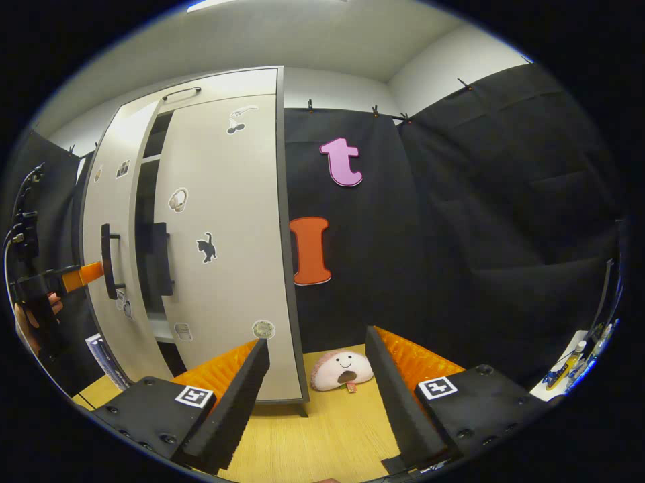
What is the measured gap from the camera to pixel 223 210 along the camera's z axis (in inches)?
13.99

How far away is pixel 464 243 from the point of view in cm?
83.9

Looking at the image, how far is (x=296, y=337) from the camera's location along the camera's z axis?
1.252 feet

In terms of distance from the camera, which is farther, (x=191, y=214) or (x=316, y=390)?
(x=316, y=390)

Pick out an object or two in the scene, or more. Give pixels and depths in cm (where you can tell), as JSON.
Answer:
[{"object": "wooden table", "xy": [322, 429]}, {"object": "plush toy", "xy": [340, 370], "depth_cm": 58.4}]

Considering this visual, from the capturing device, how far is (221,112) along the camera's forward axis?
35.7cm

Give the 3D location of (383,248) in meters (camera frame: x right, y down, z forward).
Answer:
(0.300, 0.038, 1.017)

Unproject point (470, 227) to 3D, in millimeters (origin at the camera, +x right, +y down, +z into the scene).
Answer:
(673, -78, 806)

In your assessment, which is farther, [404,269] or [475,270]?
[404,269]

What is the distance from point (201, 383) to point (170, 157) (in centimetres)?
46.2

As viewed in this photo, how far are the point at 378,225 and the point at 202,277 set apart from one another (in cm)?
84.6

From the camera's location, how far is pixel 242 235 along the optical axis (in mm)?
362

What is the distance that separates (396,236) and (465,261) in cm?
37.6

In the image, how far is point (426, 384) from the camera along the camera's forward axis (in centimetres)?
6.5

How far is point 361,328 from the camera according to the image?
1.005 m

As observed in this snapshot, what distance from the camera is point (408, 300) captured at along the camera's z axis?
102.8 centimetres

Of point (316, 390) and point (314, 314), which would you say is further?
point (314, 314)

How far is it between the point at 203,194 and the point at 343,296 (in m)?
0.828
